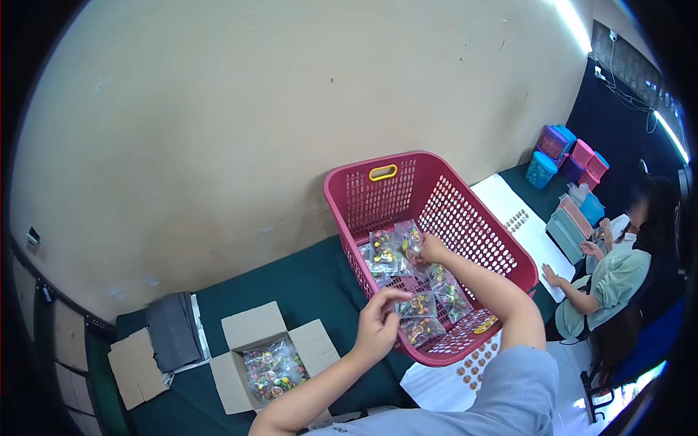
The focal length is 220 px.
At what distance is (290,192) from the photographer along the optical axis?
0.658 metres

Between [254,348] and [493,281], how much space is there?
0.676 metres

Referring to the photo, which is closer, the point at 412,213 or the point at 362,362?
the point at 362,362

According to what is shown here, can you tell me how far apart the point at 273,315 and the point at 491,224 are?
2.259ft

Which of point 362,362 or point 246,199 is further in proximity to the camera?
point 246,199

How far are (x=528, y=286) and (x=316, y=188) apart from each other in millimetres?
672

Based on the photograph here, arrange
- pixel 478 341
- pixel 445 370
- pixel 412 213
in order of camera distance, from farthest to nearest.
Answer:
pixel 412 213, pixel 445 370, pixel 478 341

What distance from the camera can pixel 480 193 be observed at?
107.5cm

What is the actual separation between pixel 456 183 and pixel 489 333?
0.475m

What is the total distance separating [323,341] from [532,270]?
58.7cm

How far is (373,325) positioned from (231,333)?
0.483 meters

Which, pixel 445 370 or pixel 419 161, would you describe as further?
pixel 419 161

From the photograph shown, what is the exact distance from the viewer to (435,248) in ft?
1.689

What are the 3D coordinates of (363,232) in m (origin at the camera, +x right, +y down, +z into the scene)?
(0.038, 0.041, 0.832)

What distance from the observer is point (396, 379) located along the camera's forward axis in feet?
1.749

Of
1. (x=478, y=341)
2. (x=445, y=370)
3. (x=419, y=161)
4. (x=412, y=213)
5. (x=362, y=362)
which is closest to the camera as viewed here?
(x=362, y=362)

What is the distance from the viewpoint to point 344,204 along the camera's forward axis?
0.688 meters

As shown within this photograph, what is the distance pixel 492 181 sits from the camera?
44.26 inches

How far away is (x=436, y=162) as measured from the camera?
2.268ft

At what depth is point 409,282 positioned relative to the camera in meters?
0.731

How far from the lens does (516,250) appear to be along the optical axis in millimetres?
489

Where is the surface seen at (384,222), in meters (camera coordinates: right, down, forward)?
(0.121, 0.004, 0.854)

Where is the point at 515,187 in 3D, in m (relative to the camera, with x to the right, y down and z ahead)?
(1.022, -0.212, 1.122)
